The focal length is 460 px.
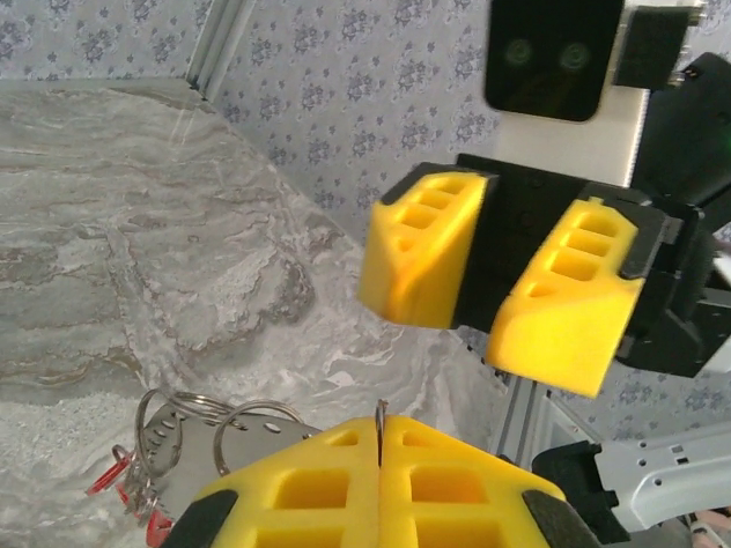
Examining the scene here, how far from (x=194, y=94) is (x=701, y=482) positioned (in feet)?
2.666

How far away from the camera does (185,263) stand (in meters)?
0.497

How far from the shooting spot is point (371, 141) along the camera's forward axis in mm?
729

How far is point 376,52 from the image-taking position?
675 millimetres

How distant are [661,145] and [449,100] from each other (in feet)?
1.626

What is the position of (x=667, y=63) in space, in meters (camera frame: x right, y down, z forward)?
(0.092, -0.064, 0.135)

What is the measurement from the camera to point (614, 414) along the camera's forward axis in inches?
27.96

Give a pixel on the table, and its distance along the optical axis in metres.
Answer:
(134, 263), 0.460 metres

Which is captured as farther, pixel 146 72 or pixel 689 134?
pixel 146 72

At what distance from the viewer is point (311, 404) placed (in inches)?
18.46

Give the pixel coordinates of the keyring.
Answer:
[186, 398]

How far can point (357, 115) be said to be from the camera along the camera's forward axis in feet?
2.373

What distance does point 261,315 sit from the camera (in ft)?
1.673

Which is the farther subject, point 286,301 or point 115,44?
point 115,44

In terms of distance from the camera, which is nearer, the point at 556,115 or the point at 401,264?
the point at 401,264

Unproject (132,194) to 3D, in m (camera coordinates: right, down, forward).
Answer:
(-0.266, -0.090, 0.519)

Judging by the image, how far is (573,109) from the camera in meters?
0.154

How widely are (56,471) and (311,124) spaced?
0.607 m

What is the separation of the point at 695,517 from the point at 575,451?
464mm
